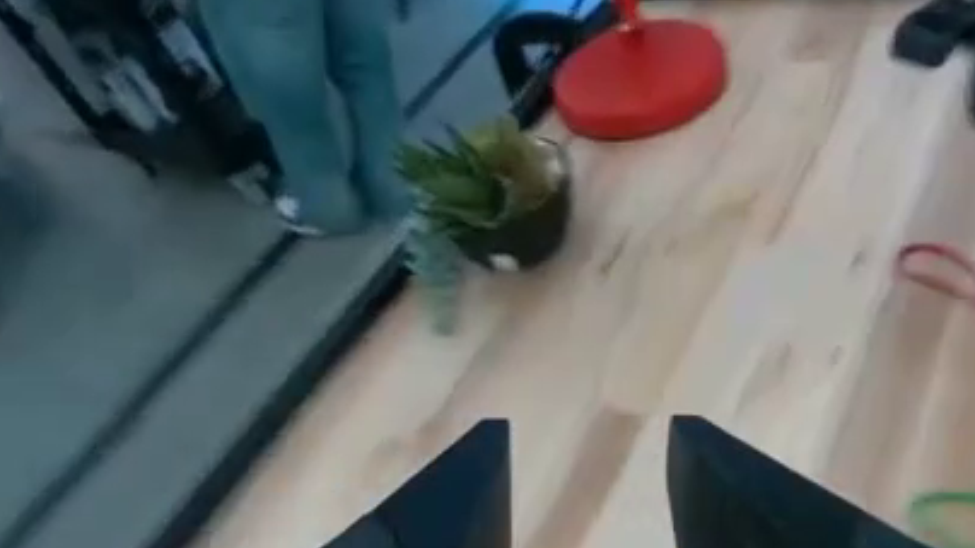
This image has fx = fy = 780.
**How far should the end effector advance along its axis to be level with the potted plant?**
Looks like 40 centimeters.

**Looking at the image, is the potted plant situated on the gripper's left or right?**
Hmm, left.

